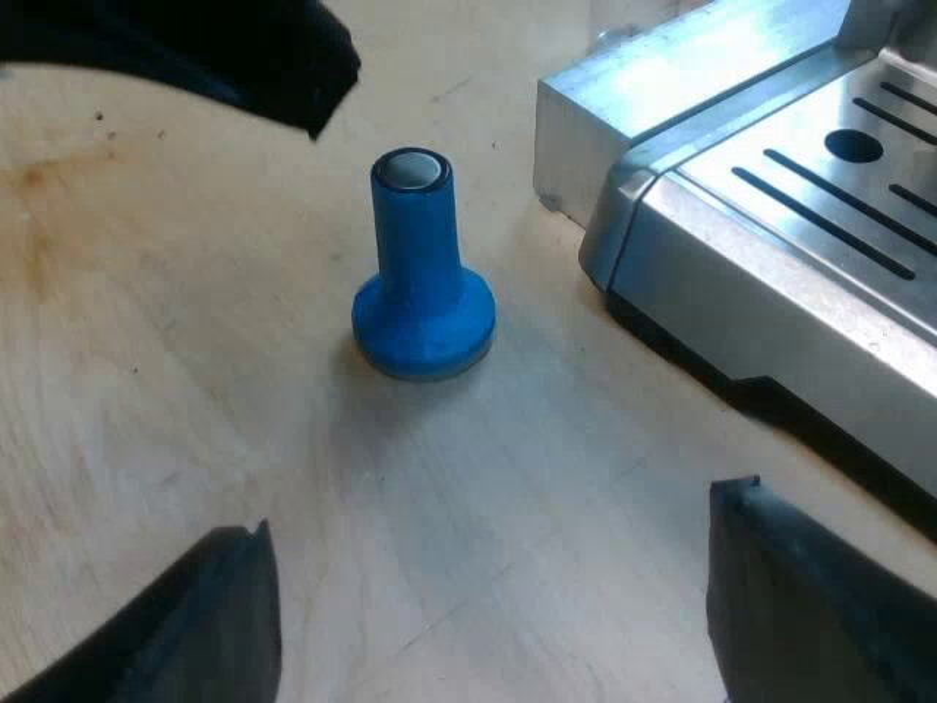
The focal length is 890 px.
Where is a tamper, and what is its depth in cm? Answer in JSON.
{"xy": [422, 271], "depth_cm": 28.5}
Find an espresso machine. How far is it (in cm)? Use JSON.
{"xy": [791, 220], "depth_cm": 27.2}
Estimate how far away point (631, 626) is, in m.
0.25
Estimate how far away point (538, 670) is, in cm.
23.9
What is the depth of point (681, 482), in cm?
27.8
